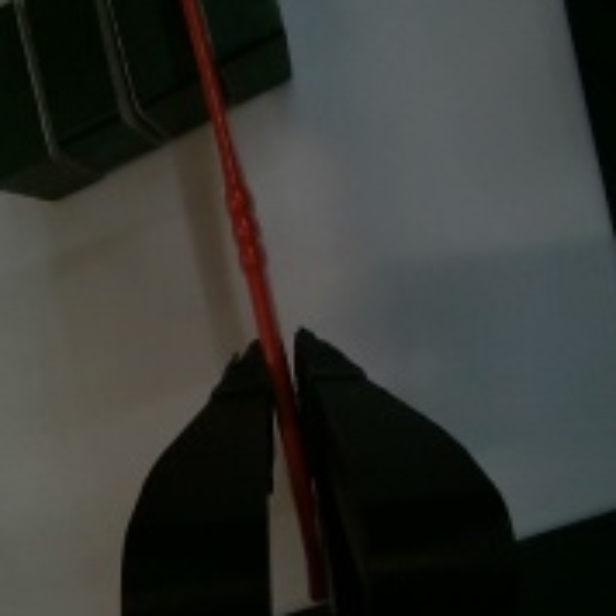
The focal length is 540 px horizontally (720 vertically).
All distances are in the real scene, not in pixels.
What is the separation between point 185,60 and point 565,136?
0.123m

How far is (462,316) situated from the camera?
0.605 ft

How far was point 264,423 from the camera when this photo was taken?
9.8cm

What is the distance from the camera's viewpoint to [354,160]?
18.4 centimetres

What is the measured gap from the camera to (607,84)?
0.601 ft

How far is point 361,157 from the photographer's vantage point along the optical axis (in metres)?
0.184

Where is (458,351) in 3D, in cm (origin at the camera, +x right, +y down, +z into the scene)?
(5.0, 1.1, 18.5)

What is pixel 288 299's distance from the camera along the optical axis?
186 mm

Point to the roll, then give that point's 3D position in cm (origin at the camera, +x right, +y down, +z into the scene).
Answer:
(102, 43), at (-5.9, -5.6, 15.0)

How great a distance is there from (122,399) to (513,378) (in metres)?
0.135

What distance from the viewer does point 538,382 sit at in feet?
0.604

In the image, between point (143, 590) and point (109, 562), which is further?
point (109, 562)

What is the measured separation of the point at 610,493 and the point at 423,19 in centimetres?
13.2

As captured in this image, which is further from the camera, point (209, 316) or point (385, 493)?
point (209, 316)

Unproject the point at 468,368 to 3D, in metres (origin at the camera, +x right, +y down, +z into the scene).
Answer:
(0.054, 0.015, 0.185)

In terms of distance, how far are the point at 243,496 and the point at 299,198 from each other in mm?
117

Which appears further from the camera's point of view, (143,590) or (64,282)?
(64,282)

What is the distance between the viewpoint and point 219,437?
9.3cm
